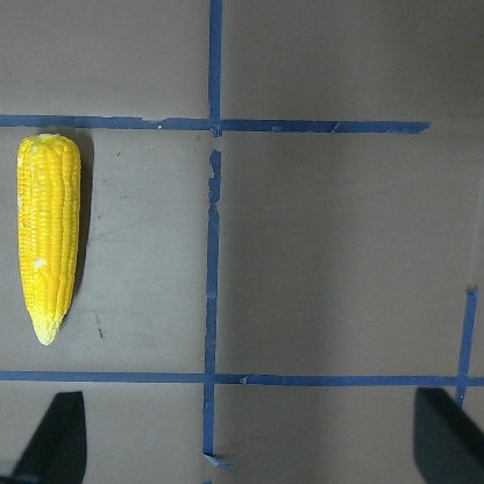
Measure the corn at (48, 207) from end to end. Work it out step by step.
Real size ≈ 18.3 cm
Edge pixels: (48, 134), (48, 343)
Size in the image = 343 − 134 = 209 px
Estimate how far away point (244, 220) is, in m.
0.478
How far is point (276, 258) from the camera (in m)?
0.485
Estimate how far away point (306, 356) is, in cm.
50.5
